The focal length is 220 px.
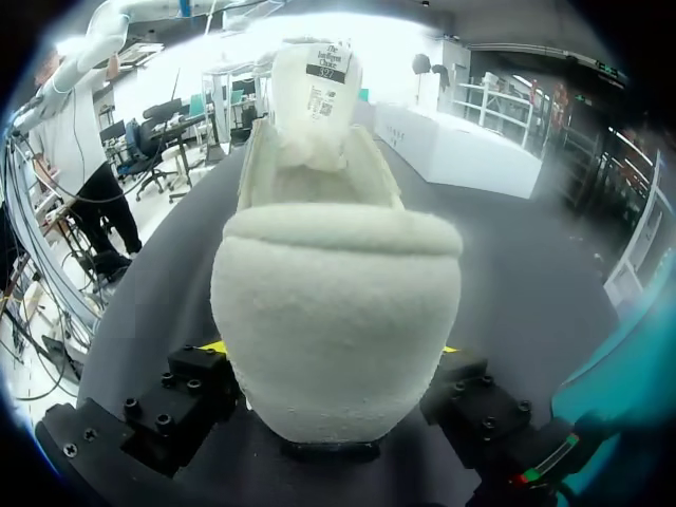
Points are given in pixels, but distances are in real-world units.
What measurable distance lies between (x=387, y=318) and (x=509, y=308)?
18.3cm

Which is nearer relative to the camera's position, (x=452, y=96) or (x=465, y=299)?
(x=465, y=299)

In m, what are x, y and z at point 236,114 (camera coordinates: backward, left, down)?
(-3.047, 1.651, -2.456)

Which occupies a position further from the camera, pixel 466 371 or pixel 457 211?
pixel 457 211

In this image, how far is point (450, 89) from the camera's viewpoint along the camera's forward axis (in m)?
3.20

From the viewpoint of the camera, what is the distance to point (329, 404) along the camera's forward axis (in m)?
0.06

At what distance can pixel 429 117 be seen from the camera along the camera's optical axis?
283mm

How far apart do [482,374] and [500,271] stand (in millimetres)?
170

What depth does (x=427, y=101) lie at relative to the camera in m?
3.56

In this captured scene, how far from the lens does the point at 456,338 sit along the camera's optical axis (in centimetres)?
13.4

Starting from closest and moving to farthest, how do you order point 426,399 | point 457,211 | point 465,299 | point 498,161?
point 426,399, point 465,299, point 457,211, point 498,161

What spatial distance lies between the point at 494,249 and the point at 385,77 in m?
4.76

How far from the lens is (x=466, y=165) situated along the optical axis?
0.984 feet

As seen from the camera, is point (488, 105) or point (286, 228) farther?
point (488, 105)

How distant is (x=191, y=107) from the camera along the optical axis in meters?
1.43

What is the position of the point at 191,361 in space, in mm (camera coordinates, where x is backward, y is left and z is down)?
(-61, 49, 37)

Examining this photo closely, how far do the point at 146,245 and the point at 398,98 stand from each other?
492.9 cm

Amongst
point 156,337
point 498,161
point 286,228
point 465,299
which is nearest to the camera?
point 286,228

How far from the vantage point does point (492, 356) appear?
120 mm

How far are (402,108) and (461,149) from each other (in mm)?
173

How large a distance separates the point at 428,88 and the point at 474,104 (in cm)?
104.3

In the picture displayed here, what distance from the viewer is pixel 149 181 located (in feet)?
6.40

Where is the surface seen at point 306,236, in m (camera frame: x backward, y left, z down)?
(-0.046, 0.005, -0.004)
